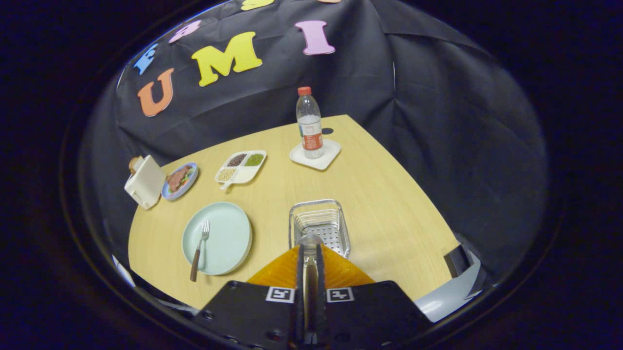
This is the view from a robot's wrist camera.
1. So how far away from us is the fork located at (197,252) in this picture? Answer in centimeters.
roughly 22.3 cm
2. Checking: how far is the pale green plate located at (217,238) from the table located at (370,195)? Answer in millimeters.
roughly 361 mm
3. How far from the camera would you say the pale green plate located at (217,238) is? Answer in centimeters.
roughly 27.7 cm
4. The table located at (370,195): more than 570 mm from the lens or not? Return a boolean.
false
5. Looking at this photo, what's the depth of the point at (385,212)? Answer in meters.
roughly 0.287 m
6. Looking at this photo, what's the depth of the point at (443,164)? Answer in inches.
roughly 23.7 in
